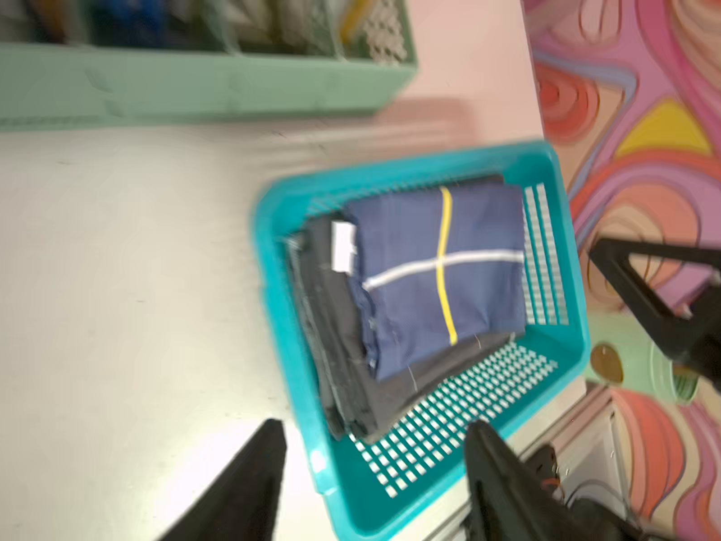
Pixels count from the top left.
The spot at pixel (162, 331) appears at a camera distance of 258 mm.
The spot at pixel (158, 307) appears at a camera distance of 257 mm.
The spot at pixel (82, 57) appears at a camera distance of 176 mm.
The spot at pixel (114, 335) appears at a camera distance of 244 mm.
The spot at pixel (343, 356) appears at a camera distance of 291 mm.
